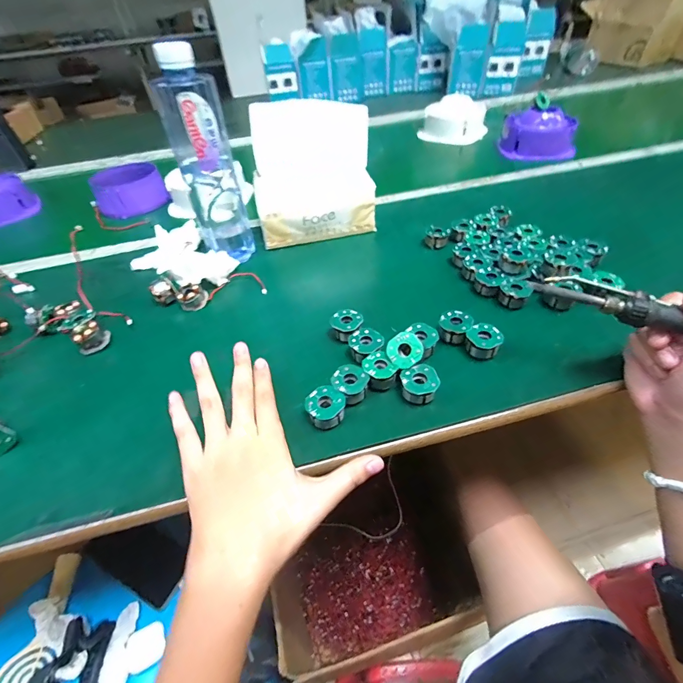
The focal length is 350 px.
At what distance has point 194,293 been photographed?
1.348ft

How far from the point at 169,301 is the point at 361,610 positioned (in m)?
0.760

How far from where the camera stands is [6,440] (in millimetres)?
295

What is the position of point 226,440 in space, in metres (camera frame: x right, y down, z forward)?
(-0.084, 0.072, 0.255)

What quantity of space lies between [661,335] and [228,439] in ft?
1.085

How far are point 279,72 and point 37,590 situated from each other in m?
1.251

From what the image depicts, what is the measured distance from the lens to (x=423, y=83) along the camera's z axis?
1090 mm

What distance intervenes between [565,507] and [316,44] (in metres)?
1.409

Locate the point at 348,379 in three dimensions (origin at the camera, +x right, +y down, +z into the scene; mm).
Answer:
(6, 34, 310)

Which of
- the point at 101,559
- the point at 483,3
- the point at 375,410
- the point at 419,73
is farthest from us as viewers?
the point at 419,73

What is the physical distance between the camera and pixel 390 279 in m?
0.527

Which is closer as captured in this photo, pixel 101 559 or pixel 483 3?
pixel 101 559

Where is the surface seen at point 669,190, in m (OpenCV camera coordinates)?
(0.735, -0.338, 0.782)

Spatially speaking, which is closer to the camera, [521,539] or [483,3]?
[521,539]

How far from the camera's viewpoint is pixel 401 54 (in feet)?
3.403

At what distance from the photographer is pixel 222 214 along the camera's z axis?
1.430ft

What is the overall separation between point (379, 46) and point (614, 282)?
40.97 inches

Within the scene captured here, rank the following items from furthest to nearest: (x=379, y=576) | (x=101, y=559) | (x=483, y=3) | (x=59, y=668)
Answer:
(x=483, y=3), (x=379, y=576), (x=101, y=559), (x=59, y=668)

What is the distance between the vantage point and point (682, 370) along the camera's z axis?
254 millimetres

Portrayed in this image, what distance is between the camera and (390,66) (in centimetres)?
105.4

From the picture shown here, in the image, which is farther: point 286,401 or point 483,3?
point 483,3

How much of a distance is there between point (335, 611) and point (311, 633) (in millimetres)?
72

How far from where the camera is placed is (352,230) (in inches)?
20.00
